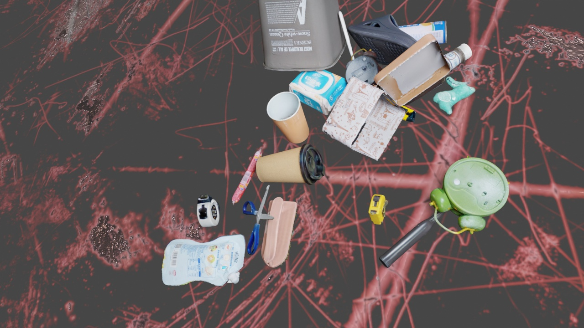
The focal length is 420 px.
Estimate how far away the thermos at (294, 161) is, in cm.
95.3
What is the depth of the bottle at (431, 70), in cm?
97.0
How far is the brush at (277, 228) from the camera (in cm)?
89.2
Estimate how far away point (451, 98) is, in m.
0.927
